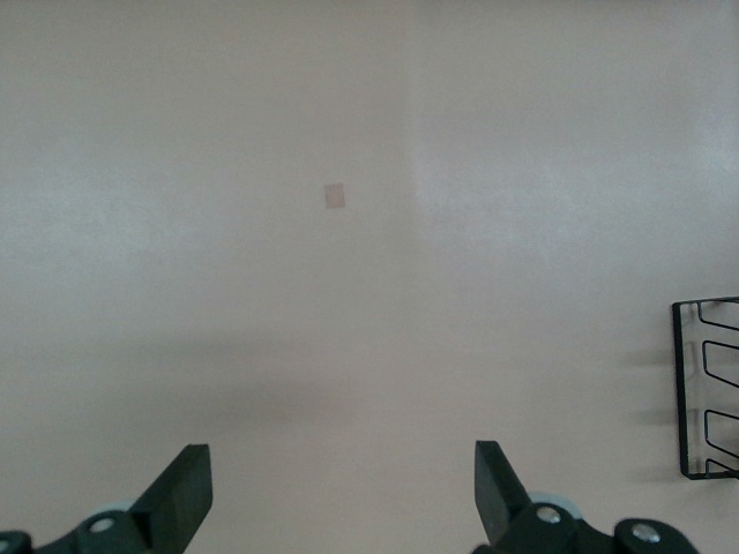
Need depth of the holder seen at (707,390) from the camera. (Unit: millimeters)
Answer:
The z-distance from the camera to the holder seen at (707,390) is 564mm.
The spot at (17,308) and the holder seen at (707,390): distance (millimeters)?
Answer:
Between the spot at (17,308) and the holder seen at (707,390), the distance is 884mm.
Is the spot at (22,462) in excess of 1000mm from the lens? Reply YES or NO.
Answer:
NO
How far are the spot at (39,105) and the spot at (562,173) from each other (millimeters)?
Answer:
The straight-line distance between the spot at (39,105) and the spot at (562,173) is 657mm.
